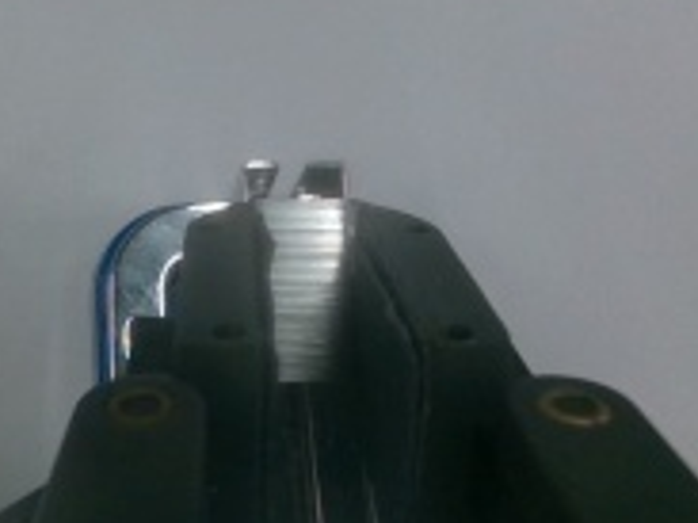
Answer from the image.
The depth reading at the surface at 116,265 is 11.6 centimetres.
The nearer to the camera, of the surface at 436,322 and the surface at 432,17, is the surface at 436,322.
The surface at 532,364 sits 15.5 centimetres from the camera.
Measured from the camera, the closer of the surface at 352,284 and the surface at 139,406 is the surface at 139,406.
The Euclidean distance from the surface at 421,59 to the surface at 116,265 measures 8.3 centimetres.
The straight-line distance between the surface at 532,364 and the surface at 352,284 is 6.9 centimetres.
